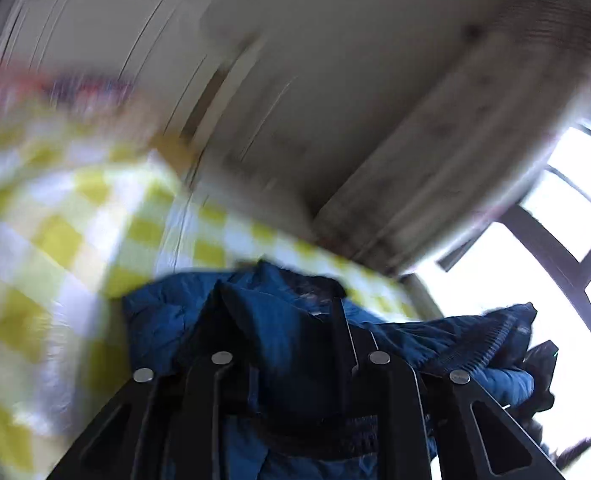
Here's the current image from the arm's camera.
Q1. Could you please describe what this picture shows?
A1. A dark blue padded garment is at a black gripper in front of a yellow-and-white checked cloth, with a pale curtain and a bright window to the right.

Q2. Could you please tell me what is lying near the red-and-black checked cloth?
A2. The checked cloth is yellow and white; a blue padded garment is near it.

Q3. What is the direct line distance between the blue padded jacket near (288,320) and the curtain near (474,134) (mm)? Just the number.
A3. 986

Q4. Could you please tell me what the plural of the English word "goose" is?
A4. Geese

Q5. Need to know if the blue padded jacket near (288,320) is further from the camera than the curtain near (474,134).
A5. Nope

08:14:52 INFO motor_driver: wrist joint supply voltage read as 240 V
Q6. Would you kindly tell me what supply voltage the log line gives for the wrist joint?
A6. 240 V

